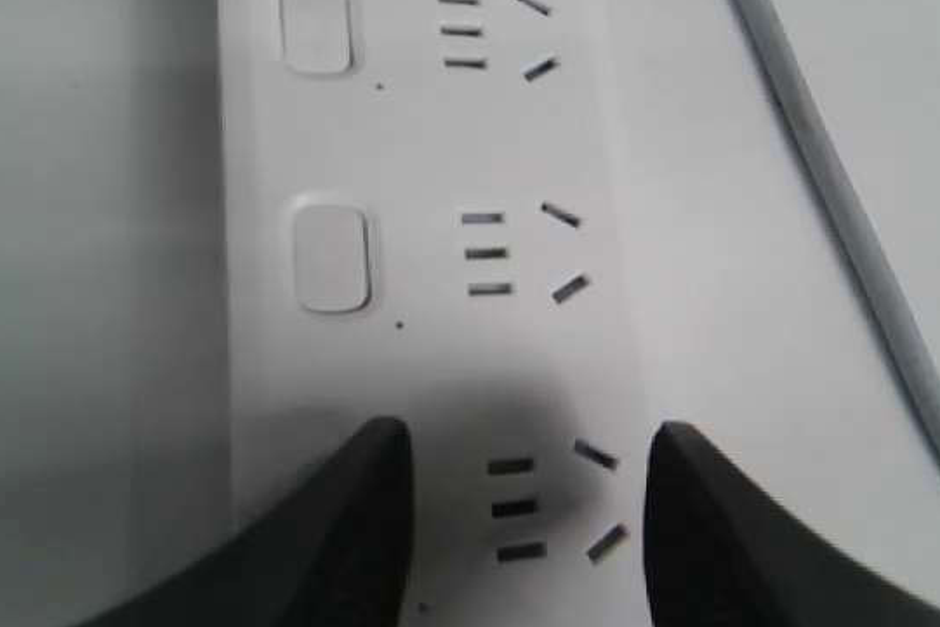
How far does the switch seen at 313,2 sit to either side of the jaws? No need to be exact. 34 millimeters to the left, approximately.
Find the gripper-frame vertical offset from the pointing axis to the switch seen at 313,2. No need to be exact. Shift 68 millimeters up to line up.
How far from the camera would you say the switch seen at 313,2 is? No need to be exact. I'd say 140 millimeters.
